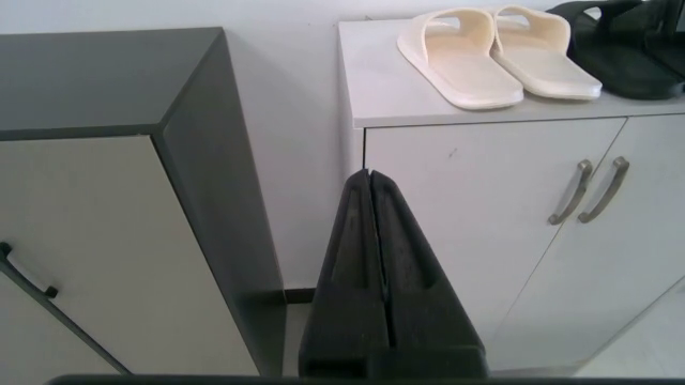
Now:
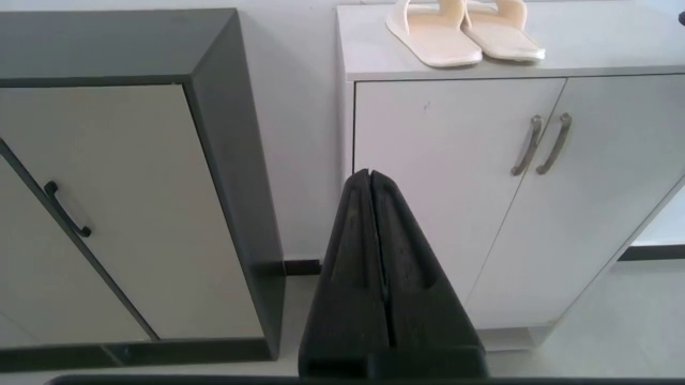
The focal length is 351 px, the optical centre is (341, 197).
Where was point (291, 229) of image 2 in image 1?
[292, 258]
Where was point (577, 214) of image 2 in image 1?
[621, 261]
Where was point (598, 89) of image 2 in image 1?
[665, 129]
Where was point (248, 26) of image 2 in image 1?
[237, 47]
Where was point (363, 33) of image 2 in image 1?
[372, 59]
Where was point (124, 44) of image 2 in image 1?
[85, 80]
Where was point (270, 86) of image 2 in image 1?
[264, 111]
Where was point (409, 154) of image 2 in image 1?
[429, 205]
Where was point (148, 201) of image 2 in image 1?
[122, 261]
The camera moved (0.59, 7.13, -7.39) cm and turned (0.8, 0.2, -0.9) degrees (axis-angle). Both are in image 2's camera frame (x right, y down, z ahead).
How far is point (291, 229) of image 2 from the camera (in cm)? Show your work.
In image 1: (292, 258)
Lens distortion: small
With the camera's turn undone = (292, 258) rotated by (-0.8, -0.2, 0.9) degrees = (290, 262)
Shift in y = 262 - 229 = 33 px
Pixels from centre = 262 - 197 = 65 px
Depth = (focal length * move down - pixels from centre * move ahead) / shift = (351 * 7.13 - 65 * (-7.39)) / 33 = (2502.63 - (-480.35)) / 33 = 2982.98 / 33 = 90.4 cm
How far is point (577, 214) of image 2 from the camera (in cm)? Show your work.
In image 1: (621, 261)
Lens distortion: small
With the camera's turn undone = (621, 261) rotated by (-0.8, -0.2, 0.9) degrees = (619, 270)
Shift in y = 270 - 214 = 56 px
Pixels from centre = 270 - 197 = 73 px
Depth = (focal length * move down - pixels from centre * move ahead) / shift = (351 * 7.13 - 73 * (-7.39)) / 56 = (2502.63 - (-539.47)) / 56 = 3042.1 / 56 = 54.3 cm
